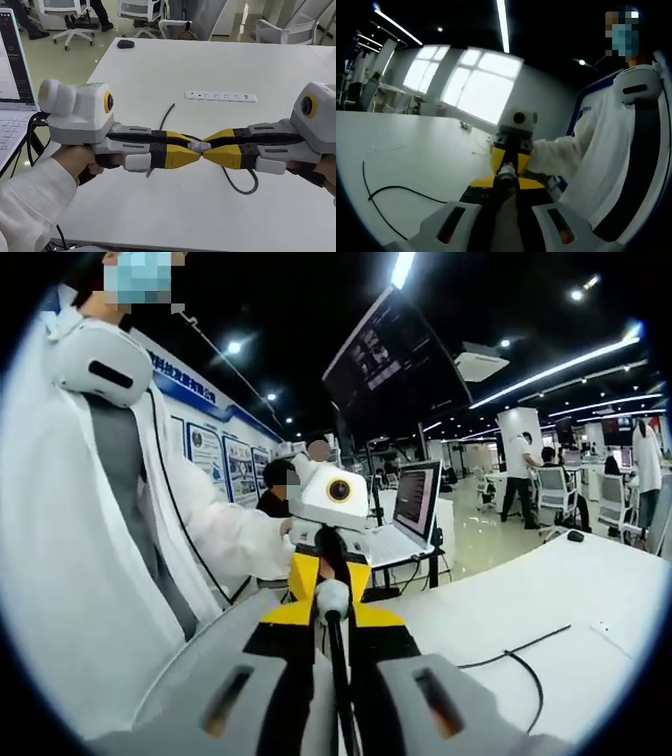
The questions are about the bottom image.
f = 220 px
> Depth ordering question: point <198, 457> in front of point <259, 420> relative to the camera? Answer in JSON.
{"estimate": true}
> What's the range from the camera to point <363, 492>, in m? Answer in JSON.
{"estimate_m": 0.25}
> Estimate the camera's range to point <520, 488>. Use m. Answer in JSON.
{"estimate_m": 2.50}
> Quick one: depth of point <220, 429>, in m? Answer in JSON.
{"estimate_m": 2.28}
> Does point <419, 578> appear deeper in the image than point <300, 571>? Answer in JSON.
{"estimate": true}
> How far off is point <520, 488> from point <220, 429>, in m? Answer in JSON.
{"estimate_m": 4.27}
